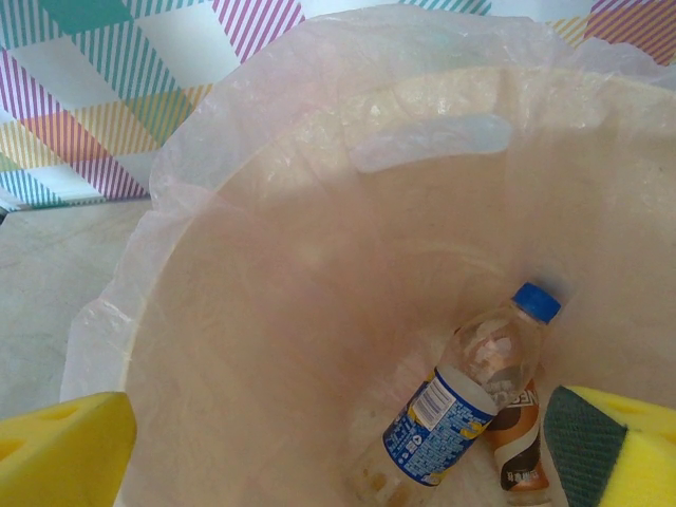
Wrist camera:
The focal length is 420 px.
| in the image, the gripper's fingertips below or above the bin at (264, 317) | below |
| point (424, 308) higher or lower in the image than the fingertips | higher |
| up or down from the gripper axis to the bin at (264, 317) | down |
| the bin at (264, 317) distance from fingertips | 158 mm |
